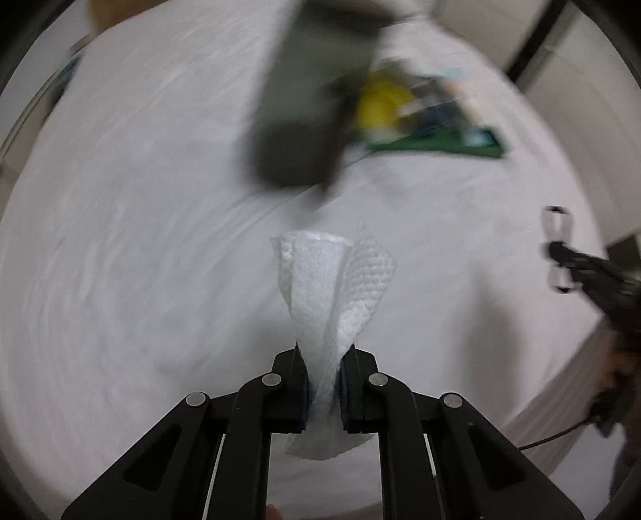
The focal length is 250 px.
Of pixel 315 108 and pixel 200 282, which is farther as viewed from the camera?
pixel 200 282

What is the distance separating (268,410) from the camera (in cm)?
6.3

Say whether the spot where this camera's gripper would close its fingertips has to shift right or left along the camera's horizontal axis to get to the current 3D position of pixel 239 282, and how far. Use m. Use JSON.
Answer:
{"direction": "left", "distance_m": 0.085}

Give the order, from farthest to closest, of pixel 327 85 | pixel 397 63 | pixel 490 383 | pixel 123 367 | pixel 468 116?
1. pixel 468 116
2. pixel 397 63
3. pixel 490 383
4. pixel 123 367
5. pixel 327 85

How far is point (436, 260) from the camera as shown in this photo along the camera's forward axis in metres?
0.277

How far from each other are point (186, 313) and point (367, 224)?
224 millimetres

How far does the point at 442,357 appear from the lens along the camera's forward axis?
0.816ft

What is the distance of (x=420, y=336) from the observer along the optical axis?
25.1cm

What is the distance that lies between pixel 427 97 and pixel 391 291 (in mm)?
349

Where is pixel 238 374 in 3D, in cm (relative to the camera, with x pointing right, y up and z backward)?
(-8.4, -10.5, -22.4)

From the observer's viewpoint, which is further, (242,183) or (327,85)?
(242,183)

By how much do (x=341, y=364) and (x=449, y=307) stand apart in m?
0.229

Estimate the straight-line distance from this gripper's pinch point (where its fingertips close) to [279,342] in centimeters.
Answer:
11.8

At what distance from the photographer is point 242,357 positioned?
229 mm

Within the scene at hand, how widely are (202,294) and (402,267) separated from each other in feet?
0.719

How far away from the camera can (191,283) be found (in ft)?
0.791

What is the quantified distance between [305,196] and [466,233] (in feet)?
0.720

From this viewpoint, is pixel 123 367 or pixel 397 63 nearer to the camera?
pixel 123 367

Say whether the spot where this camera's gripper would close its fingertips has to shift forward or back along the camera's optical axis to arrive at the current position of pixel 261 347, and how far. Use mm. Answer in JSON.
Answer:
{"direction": "forward", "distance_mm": 102}

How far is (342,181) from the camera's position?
0.956ft

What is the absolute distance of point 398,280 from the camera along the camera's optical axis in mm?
264

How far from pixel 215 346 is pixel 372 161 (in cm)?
29.8

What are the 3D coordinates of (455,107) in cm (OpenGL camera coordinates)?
(25.3, 31.0, -34.4)

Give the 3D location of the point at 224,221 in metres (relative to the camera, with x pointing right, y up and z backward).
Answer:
(-0.110, 0.055, -0.262)

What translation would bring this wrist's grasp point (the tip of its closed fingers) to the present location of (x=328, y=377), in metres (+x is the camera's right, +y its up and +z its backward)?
(0.002, -0.004, 0.048)

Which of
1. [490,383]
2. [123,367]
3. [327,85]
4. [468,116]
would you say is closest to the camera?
[327,85]

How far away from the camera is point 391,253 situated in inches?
10.65
